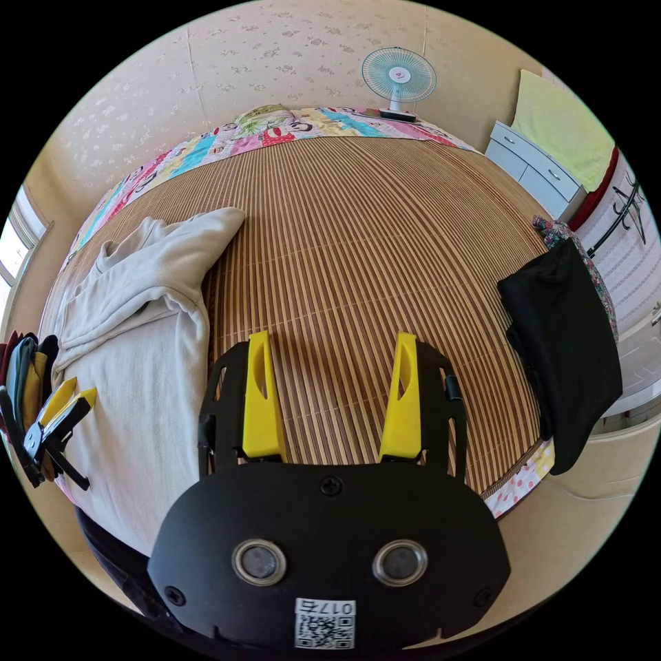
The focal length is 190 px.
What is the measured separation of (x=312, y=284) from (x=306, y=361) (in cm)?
8.4

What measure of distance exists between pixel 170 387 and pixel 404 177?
54.0cm

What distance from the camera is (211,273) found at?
21.7 cm

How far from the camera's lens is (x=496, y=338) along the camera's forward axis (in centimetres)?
18.3

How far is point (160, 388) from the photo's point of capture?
0.165 metres

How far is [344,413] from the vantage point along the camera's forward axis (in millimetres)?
160

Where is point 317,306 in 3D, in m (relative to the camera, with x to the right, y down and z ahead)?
(-0.013, -0.030, 0.197)

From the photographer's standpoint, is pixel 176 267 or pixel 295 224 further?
pixel 295 224

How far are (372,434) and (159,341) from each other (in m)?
0.261

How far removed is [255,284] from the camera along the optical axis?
20.9cm

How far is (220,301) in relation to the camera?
0.661 ft

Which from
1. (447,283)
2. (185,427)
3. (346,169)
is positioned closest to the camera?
(185,427)

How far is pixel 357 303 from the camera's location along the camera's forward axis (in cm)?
19.8

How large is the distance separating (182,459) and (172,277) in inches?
7.33

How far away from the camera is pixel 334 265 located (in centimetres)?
21.6

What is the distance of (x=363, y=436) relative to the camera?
0.502 ft

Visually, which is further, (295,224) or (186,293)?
(295,224)

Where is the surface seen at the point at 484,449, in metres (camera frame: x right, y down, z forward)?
(0.156, 0.115, 0.140)

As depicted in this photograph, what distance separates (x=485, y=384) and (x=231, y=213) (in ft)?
1.271

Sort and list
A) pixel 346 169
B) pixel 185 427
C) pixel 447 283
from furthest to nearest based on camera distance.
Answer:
pixel 346 169
pixel 447 283
pixel 185 427

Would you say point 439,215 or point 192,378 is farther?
point 439,215

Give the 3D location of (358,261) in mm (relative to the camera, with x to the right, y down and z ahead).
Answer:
(33, -89, 219)

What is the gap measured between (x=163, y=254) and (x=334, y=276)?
20.6 centimetres
